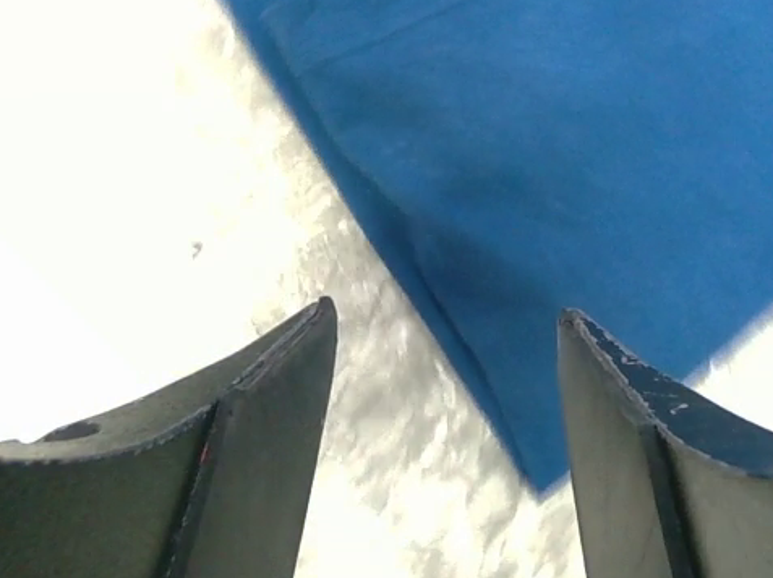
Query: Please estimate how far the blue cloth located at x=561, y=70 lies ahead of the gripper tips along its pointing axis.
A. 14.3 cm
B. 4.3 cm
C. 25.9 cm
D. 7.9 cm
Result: A
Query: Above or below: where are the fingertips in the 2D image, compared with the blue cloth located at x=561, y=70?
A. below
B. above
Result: A
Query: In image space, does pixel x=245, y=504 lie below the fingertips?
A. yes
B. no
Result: A
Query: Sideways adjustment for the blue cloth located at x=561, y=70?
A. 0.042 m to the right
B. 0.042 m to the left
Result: A
